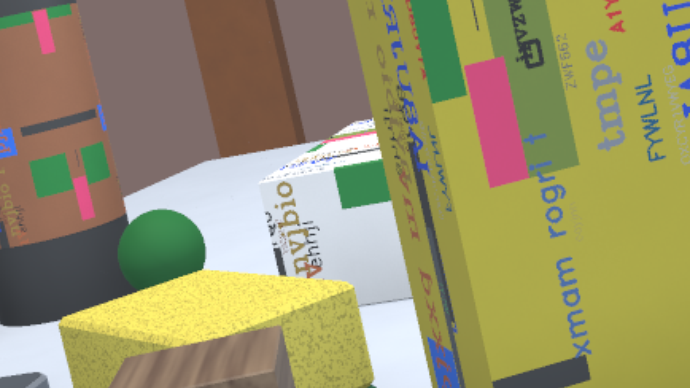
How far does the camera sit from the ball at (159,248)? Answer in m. 0.649 m
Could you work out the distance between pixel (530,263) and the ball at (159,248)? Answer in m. 0.331 m
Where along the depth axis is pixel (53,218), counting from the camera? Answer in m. 0.666 m
